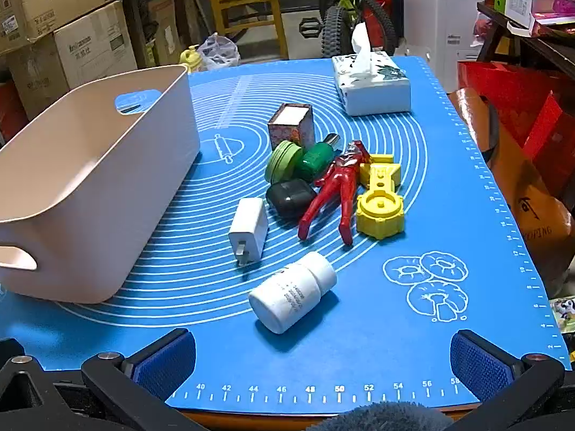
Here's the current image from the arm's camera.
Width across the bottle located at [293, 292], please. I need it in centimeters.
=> ~3.7 centimeters
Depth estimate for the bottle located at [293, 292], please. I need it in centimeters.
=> ~27.7 centimeters
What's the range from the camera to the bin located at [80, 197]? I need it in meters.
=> ~0.255 meters
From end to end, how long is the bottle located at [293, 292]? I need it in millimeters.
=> ~67 millimeters
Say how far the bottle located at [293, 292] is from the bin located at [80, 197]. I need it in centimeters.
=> ~17.5 centimeters
